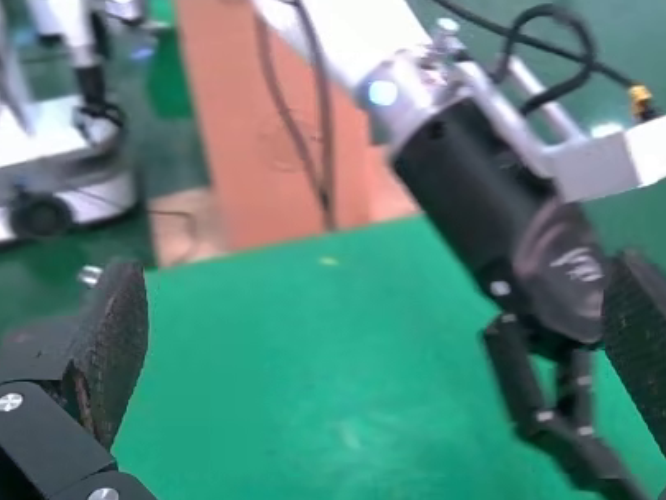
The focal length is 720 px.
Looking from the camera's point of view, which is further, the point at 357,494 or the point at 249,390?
the point at 249,390

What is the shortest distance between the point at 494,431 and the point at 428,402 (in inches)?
2.55

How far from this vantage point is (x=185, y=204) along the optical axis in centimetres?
210.2

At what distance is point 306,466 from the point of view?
0.608m

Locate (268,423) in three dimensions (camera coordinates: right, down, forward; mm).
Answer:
(-58, 156, 648)

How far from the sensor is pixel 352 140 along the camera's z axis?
136.8cm

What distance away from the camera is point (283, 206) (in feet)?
4.829

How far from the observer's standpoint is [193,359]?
28.39 inches

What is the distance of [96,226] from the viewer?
2.165 meters

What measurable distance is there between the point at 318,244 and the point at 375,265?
0.277 feet

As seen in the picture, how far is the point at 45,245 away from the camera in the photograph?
6.928 ft

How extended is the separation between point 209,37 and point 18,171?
0.900 meters

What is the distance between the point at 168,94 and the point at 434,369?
2.284 metres

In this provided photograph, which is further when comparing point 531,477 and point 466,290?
point 466,290

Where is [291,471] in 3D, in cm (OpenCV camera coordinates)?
(-3.4, 18.6, 60.4)

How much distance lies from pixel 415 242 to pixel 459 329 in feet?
0.517

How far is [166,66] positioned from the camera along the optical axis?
9.709ft

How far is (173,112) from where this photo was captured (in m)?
2.611

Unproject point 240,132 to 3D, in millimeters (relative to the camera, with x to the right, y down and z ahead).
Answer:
(-178, -227, 1386)

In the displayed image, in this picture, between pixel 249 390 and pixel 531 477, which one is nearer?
pixel 531 477

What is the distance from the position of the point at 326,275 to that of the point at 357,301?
0.059m
